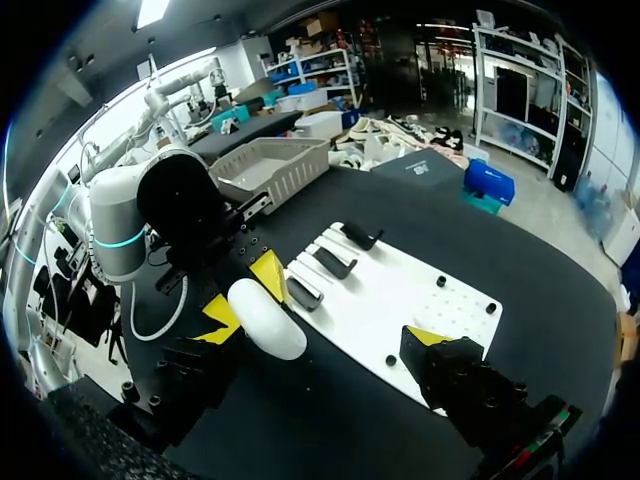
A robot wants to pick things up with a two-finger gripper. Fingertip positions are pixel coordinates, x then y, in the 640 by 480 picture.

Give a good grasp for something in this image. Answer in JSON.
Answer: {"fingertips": [[325, 280], [344, 258]]}

